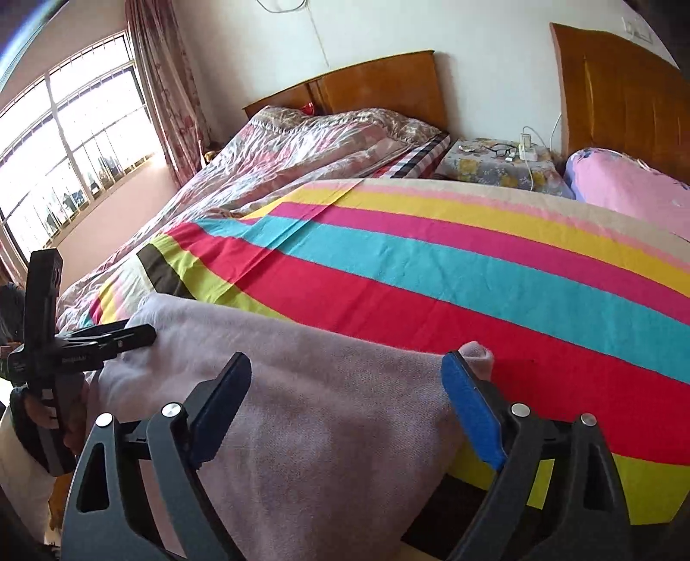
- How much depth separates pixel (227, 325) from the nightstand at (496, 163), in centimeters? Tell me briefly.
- The nightstand at (496, 163) is more remote from the camera than pixel (227, 325) by 68.8 cm.
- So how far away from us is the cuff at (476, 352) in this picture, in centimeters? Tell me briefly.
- The cuff at (476, 352) appears at a camera distance of 13.3 cm.
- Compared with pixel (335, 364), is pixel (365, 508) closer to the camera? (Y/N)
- Y
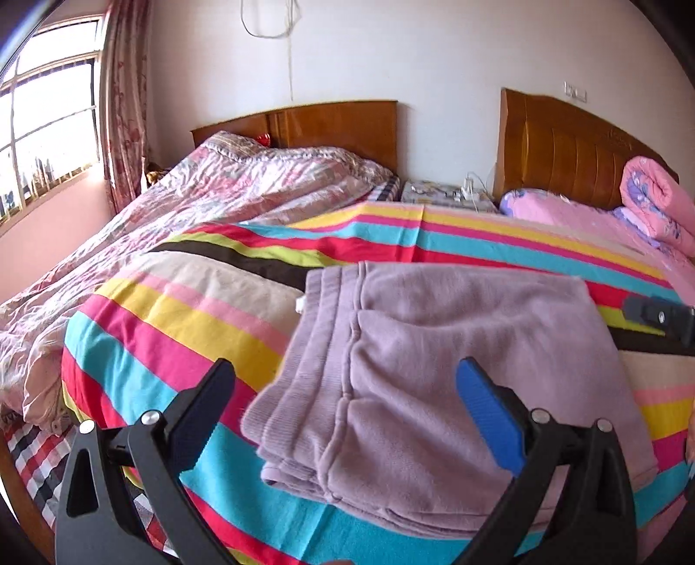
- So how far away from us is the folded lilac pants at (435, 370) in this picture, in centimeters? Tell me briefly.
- The folded lilac pants at (435, 370) appears at a camera distance of 17.0 cm.
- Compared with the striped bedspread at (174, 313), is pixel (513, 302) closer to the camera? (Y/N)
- Y
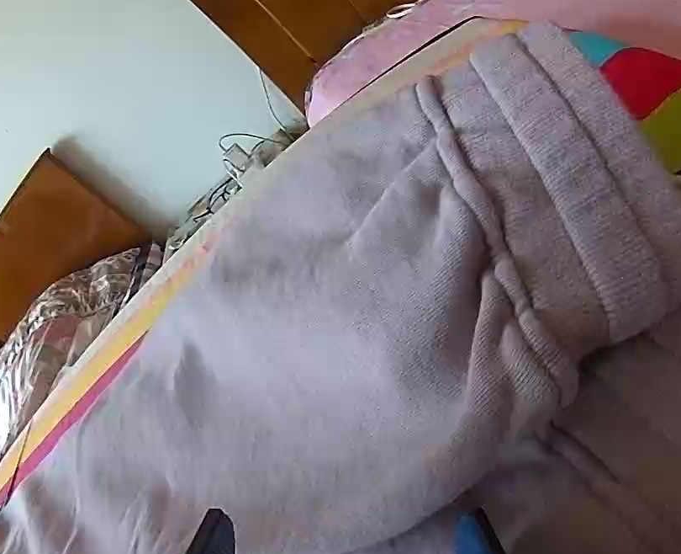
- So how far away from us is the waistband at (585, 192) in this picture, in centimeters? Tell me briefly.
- The waistband at (585, 192) appears at a camera distance of 12.5 cm.
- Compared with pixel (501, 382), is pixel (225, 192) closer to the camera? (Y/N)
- N
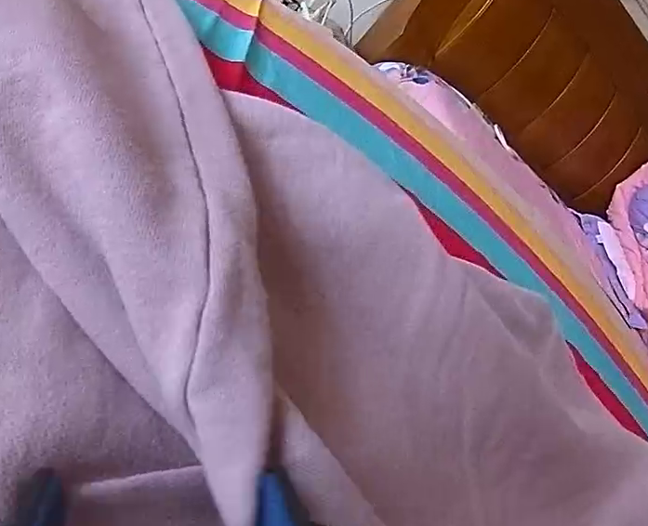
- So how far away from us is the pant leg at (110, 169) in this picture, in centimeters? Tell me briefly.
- The pant leg at (110, 169) appears at a camera distance of 14.5 cm.
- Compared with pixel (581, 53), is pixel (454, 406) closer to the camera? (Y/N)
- Y
